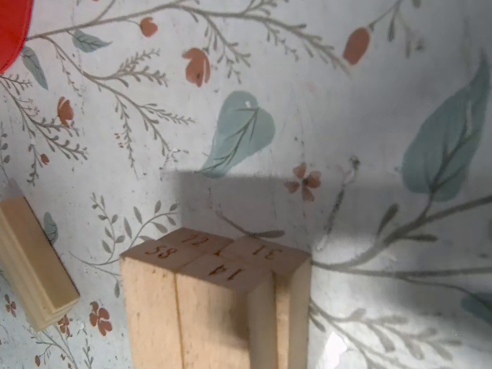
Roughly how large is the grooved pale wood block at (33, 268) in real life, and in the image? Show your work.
Physical size: about 6.2 cm
Opposite edges: (0, 203), (59, 318)
Apparent size = sqrt((59 - 0)^2 + (318 - 203)^2) = 129 px
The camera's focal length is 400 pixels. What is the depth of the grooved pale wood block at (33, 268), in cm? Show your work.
Distance from the camera = focal length * physical size / apparent size = 400 * 6.2 / 129 = 19.2 cm
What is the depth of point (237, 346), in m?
0.106
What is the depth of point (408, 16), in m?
0.093
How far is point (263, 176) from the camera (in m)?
0.124
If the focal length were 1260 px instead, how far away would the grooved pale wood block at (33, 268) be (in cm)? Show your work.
Distance from the camera = focal length * physical size / apparent size = 1260 * 6.2 / 129 = 60.6 cm
